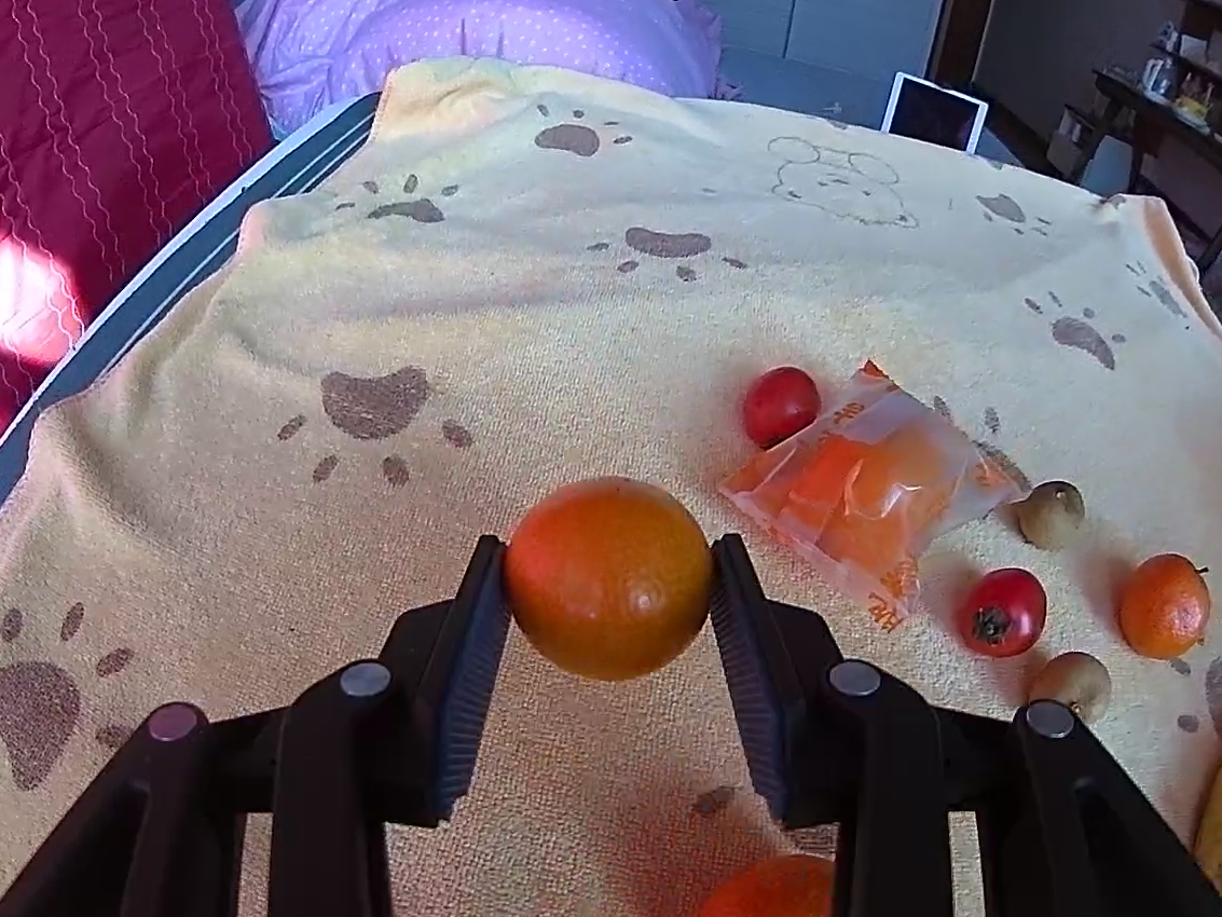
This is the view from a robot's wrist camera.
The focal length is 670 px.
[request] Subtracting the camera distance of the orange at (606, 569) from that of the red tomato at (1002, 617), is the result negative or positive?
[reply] positive
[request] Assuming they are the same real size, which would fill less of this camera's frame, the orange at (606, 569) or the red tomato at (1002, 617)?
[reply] the red tomato
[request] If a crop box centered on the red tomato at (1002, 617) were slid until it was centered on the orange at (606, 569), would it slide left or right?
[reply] left
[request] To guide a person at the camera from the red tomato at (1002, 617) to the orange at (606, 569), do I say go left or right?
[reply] left
